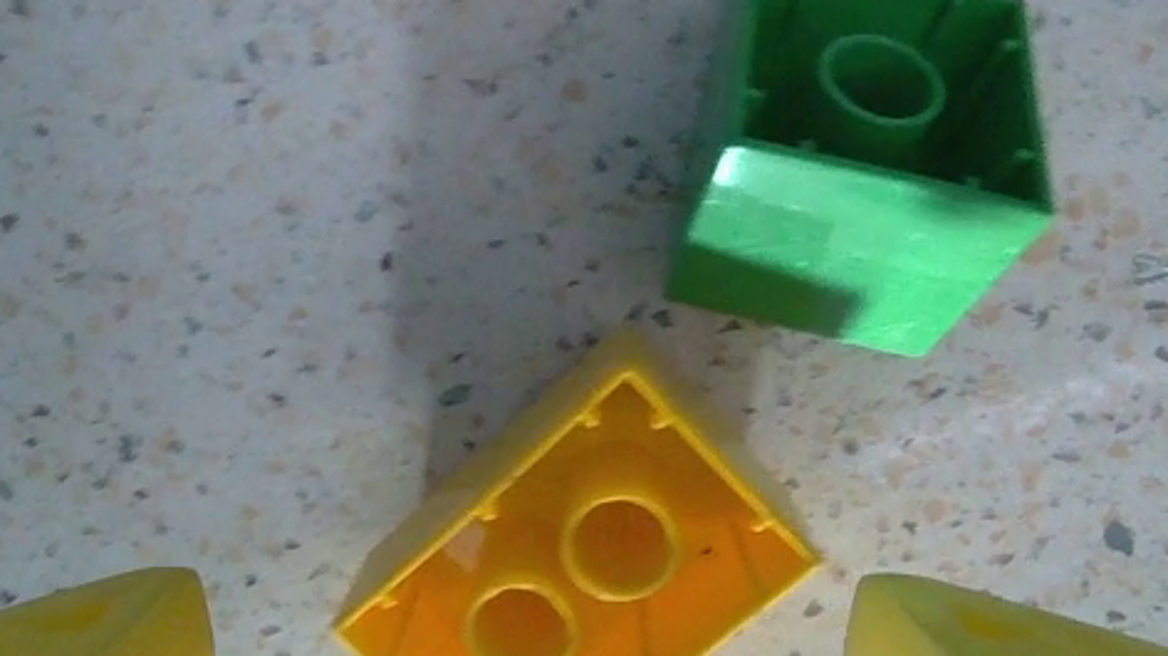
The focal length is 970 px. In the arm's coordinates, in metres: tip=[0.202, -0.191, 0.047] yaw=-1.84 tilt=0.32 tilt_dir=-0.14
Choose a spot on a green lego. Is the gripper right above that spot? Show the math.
Green lego: at (867, 169)
Going straight down, the gripper lands at: (532, 550)
Gap right in the image ≈ 0.031 m
Gap up in the image ≈ 0.043 m
Image right, in the arm's axes = (cos(yaw), sin(yaw)) = (cos(-1.84), sin(-1.84)) = (-0.266, -0.964)
Image up, in the arm's axes = (-sin(yaw), cos(yaw)) = (0.964, -0.266)
Move = gap right · image right + gap up · image up = 0.031 · (-0.266, -0.964) + 0.043 · (0.964, -0.266) = (0.033, -0.041) m
Target = tip + move = (0.202, -0.191) + (0.033, -0.041) = (0.235, -0.232) m
Distance to move = √(0.033² + (-0.041)²) = 0.053 m
Lined up (within 0.02 m)? 0.053 ≥ 0.02, so no
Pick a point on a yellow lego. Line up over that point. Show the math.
Yellow lego: at (607, 540)
Going straight down, the gripper lands at: (532, 550)
Gap right in the image ≈ 0.008 m
Gap up in the image ≈ 0.001 m
Image right, in the arm's axes = (cos(yaw), sin(yaw)) = (cos(-1.84), sin(-1.84)) = (-0.266, -0.964)
Image up, in the arm's axes = (-sin(yaw), cos(yaw)) = (0.964, -0.266)
Move = gap right · image right + gap up · image up = 0.008 · (-0.266, -0.964) + 0.001 · (0.964, -0.266) = (-0.001, -0.008) m
Target = tip + move = (0.202, -0.191) + (-0.001, -0.008) = (0.201, -0.199) m
Distance to move = √((-0.001)² + (-0.008)²) = 0.008 m
Lined up already (within 0.02 m)? 0.008 < 0.02, so yes
